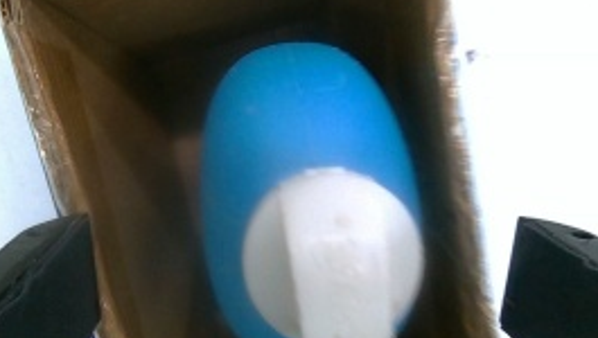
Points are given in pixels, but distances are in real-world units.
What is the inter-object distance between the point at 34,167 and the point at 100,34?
138 millimetres

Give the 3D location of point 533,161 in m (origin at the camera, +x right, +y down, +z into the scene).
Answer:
(0.132, -0.004, 0.291)

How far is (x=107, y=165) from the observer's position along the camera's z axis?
145mm

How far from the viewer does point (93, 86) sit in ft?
0.50

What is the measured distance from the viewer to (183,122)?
0.896ft

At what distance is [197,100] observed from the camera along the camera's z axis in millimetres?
273

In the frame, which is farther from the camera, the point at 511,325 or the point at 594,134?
the point at 594,134

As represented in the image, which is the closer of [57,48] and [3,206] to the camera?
[57,48]

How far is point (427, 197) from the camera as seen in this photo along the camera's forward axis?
13.8cm

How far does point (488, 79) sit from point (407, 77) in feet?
0.55

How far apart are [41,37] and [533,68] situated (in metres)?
0.26

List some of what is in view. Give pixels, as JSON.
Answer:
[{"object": "blue bottle", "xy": [312, 206]}]

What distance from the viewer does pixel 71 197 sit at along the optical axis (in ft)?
0.38

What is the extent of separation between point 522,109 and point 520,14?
0.05 meters

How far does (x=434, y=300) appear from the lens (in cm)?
14.6

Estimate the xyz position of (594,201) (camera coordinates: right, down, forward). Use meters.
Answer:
(0.168, 0.019, 0.295)

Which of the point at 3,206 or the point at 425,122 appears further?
the point at 3,206

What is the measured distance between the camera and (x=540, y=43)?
28.8cm
